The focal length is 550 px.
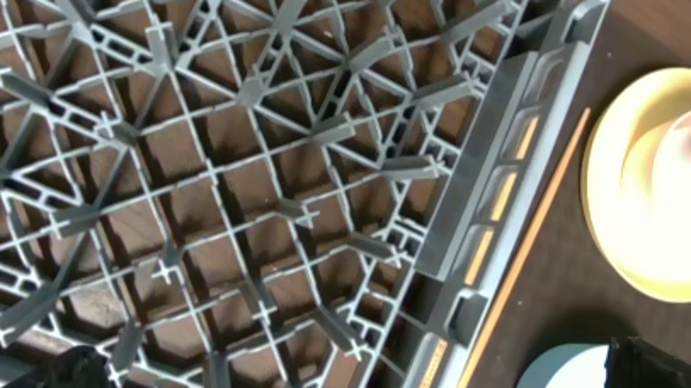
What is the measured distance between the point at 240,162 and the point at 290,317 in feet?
0.36

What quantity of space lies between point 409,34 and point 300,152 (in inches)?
4.57

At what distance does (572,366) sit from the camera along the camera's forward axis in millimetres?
424

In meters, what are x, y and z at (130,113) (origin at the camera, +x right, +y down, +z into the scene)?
(-0.135, -0.051, 0.345)

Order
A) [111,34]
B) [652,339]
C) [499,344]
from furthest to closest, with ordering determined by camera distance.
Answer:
[652,339] > [499,344] > [111,34]

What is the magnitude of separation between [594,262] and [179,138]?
1.070 ft

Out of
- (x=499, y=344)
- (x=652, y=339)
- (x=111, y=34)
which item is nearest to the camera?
(x=111, y=34)

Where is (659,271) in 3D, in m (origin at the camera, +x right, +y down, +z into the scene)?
(0.252, 0.062, 0.440)

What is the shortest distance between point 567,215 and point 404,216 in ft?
0.45

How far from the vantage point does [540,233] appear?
1.385 feet

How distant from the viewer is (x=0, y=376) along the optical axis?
0.32m

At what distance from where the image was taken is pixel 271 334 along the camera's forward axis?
0.36m

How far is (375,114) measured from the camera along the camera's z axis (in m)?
0.37

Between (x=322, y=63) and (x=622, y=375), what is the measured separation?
310 mm

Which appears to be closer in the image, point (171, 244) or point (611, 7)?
point (171, 244)

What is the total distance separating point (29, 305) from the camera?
0.31 metres

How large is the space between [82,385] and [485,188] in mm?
291

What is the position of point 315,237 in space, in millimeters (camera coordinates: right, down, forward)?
(-20, 29, 376)

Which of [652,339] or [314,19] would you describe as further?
[652,339]

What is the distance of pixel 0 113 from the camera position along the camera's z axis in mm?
326

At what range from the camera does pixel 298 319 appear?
37.1 centimetres

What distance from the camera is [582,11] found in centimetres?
33.4

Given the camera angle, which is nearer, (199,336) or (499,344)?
(199,336)
